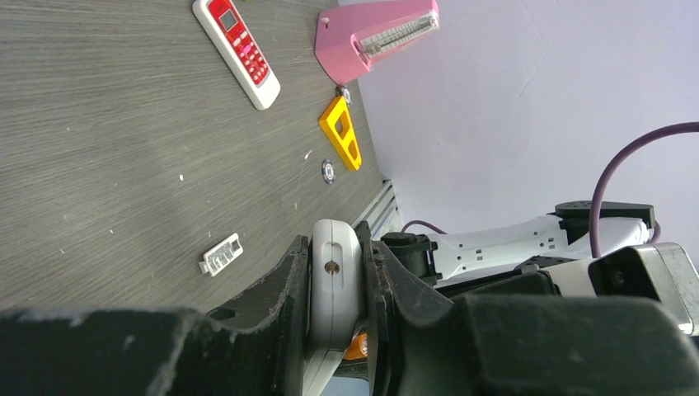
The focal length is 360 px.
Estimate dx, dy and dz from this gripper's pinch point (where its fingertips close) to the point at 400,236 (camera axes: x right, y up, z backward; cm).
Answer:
(8.2, -4.0, -40.5)

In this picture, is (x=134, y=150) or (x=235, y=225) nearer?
(x=134, y=150)

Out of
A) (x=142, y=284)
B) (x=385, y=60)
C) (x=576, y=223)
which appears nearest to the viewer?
(x=142, y=284)

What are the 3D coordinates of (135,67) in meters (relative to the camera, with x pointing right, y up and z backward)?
(-0.183, 0.112, -0.302)

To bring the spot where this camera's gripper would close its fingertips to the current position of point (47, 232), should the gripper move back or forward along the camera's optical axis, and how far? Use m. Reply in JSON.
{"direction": "forward", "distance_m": 0.082}

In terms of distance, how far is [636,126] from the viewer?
650 mm

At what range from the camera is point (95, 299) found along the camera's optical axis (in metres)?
0.252

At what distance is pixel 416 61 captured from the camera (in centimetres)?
74.3

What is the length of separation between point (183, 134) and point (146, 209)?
0.083m

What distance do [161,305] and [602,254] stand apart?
0.447 m

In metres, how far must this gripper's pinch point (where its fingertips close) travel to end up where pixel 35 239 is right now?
0.212

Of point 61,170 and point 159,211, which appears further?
point 159,211

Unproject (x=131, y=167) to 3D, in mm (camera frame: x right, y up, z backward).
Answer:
(-178, 26, -288)

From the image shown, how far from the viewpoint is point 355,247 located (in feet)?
0.420

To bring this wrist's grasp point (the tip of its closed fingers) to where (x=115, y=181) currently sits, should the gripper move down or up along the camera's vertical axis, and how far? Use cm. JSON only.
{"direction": "up", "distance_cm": 3.2}

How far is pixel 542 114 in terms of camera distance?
2.284 feet

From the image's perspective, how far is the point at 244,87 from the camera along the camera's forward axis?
0.418 m

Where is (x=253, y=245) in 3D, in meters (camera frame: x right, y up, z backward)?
(-0.110, -0.053, -0.408)

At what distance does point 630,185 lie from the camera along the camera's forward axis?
68.8 centimetres

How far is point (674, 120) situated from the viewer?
626mm

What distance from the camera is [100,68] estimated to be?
10.80 inches

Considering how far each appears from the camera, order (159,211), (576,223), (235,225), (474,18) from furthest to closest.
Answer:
(474,18) > (576,223) > (235,225) > (159,211)

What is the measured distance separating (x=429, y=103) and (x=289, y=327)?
748 mm

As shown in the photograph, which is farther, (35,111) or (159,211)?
(159,211)

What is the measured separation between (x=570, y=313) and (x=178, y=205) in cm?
34.1

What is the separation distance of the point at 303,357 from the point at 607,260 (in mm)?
165

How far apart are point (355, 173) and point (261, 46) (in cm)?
30.0
